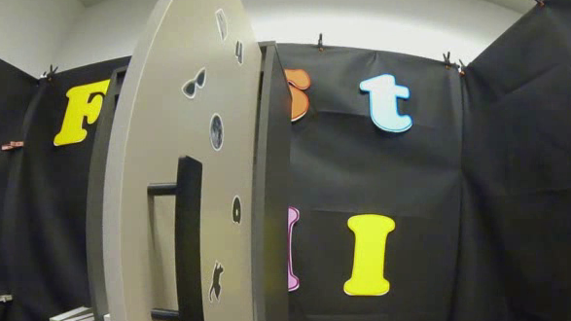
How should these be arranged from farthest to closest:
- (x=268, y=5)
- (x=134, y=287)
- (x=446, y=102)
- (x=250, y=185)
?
(x=268, y=5), (x=446, y=102), (x=250, y=185), (x=134, y=287)

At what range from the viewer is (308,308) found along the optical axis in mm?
858

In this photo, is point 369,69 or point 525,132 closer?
point 525,132

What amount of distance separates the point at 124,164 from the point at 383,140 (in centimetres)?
93.0

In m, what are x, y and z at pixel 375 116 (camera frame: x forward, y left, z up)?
(1.010, -0.295, 0.178)

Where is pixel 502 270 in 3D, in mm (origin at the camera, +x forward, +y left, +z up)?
(640, -587, -305)

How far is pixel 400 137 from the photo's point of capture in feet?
3.259

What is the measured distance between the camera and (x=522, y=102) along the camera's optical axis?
66.2cm

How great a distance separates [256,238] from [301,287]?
0.535 meters

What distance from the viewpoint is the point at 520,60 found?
0.667m

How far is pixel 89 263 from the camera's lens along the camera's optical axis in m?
0.491

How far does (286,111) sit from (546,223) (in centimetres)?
67.1

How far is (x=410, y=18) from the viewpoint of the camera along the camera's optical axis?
1.198 meters

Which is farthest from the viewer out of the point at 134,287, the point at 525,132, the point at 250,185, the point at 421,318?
the point at 421,318

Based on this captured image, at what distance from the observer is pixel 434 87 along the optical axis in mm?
1049

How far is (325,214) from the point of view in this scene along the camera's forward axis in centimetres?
93.5

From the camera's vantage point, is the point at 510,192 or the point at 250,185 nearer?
the point at 250,185

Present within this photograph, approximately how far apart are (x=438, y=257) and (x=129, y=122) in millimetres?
1005

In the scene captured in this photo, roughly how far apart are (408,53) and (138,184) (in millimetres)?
1209

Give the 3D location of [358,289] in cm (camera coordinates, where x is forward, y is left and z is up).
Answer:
(87.3, -22.7, -45.2)

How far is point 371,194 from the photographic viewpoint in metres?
0.949

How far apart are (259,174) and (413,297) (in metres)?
0.758
